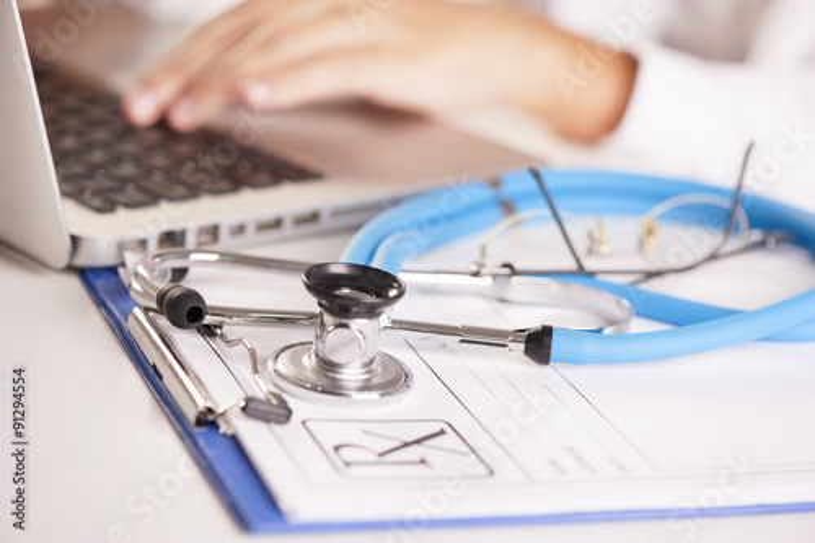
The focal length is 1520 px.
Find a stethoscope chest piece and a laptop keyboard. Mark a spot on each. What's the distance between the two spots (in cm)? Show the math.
Stethoscope chest piece: at (344, 338), depth ≈ 48.0 cm
Laptop keyboard: at (145, 155), depth ≈ 66.8 cm
Difference in the image plane ≈ 12.0 cm
Depth difference = 66.8 − 48.0 = 18.8 cm
Distance = √(difference in the image plane² + depth difference²) = √(12.0² + 18.8²) = 22.3 cm
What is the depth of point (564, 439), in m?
0.475
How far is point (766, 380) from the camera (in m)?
0.537
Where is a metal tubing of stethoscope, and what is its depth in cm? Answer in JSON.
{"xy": [387, 326], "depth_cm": 51.1}
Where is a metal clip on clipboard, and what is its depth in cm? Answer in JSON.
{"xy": [194, 384], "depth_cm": 47.0}
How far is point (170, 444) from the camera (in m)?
0.457
